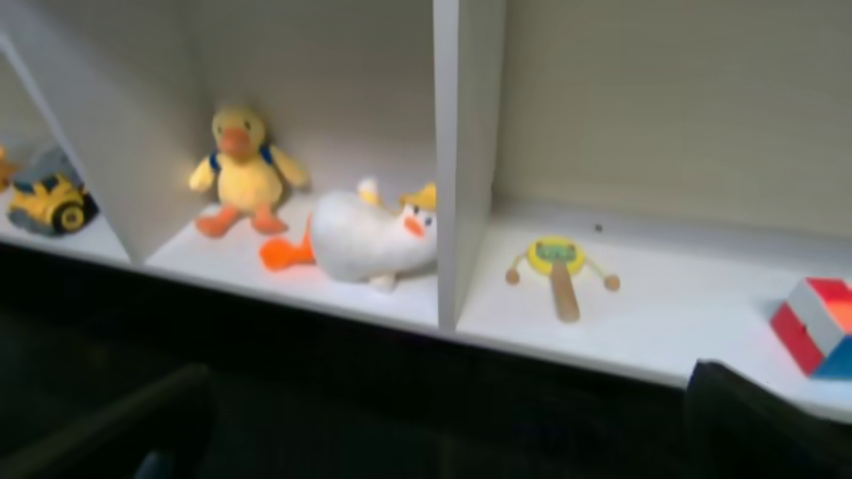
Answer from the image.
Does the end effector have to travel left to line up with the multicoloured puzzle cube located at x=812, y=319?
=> no
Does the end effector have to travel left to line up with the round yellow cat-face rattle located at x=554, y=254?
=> no
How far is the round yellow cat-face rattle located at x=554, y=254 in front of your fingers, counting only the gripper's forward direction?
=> About 28.2 centimetres, forward only.
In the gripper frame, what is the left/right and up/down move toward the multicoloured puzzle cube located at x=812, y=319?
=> The in-plane displacement from the gripper axis to the multicoloured puzzle cube located at x=812, y=319 amounts to 26.6 centimetres to the right and 11.2 centimetres down.
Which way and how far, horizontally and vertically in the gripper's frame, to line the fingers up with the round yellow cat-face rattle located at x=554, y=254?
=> Move 11.5 centimetres to the right and 12.4 centimetres down.
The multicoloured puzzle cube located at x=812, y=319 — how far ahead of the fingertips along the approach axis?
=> Still 17.4 centimetres.
